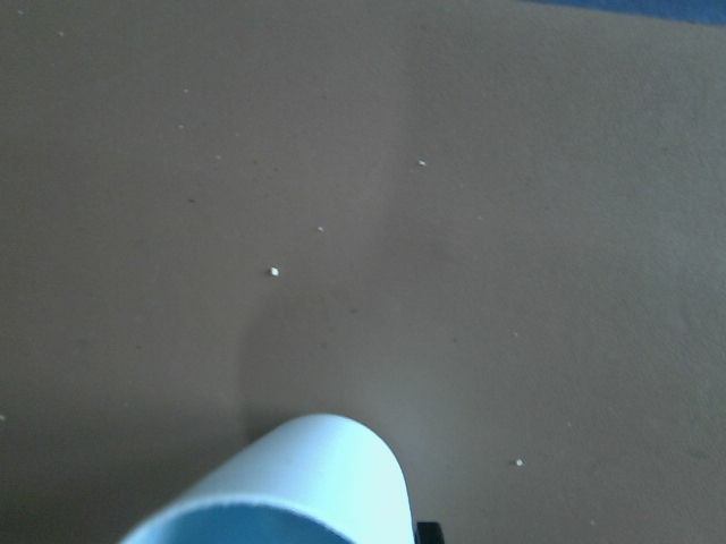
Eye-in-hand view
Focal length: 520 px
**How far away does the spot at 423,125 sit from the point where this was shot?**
7.0 inches

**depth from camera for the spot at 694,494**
6.7 inches

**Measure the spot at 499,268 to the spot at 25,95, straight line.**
7.6 inches

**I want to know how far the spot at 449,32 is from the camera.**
6.9 inches

